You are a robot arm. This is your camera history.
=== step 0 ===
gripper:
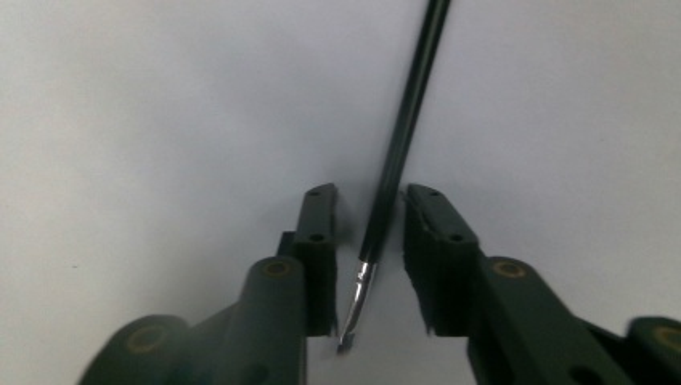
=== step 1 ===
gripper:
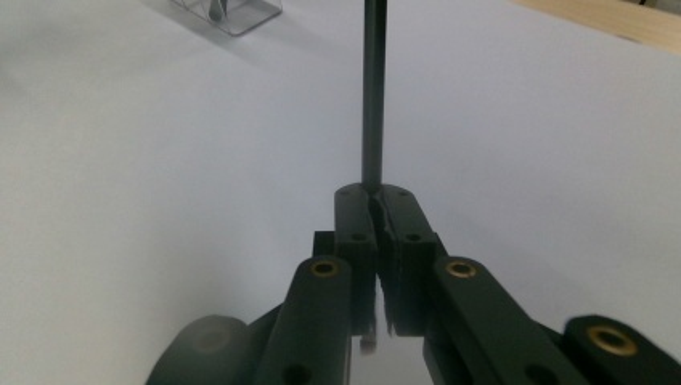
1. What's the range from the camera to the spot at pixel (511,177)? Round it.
about 0.20 m
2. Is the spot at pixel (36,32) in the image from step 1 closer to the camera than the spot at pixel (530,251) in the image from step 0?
no
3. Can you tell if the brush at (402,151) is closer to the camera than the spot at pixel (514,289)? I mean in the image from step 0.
no
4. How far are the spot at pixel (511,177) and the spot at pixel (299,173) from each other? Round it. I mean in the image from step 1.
about 0.12 m
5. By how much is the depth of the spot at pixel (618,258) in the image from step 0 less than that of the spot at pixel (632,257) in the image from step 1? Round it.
0.06 m
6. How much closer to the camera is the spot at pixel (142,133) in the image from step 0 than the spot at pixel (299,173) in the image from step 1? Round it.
0.11 m
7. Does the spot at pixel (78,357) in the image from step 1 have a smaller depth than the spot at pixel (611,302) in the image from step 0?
no
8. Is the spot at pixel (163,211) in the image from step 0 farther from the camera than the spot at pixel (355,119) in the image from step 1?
no
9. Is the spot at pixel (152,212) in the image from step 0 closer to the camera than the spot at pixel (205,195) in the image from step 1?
yes
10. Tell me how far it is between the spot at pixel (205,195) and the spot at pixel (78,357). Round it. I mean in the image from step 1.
about 0.10 m
